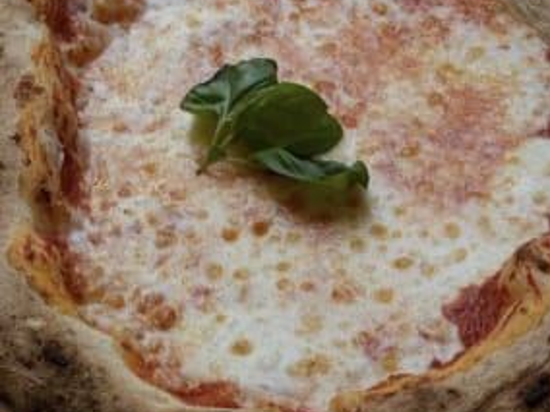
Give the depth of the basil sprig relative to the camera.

That's 0.891 meters.

